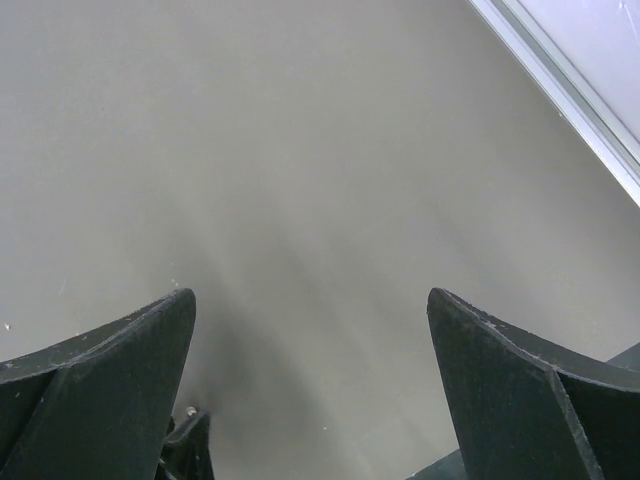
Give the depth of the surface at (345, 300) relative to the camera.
The range from the camera to the surface at (345, 300) is 12.7 inches.
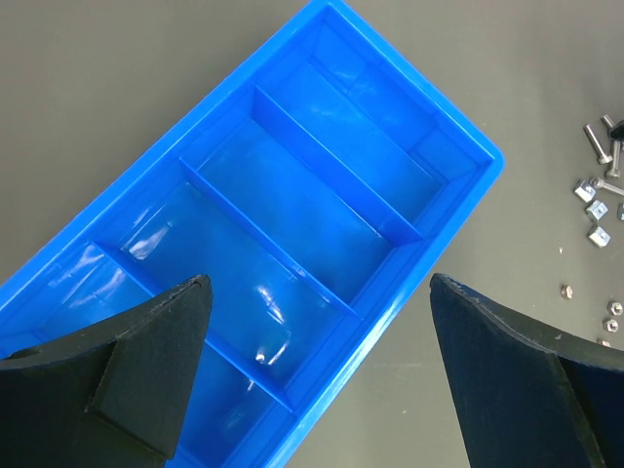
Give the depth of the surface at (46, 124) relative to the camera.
The range from the camera to the surface at (46, 124) is 12.4 inches.
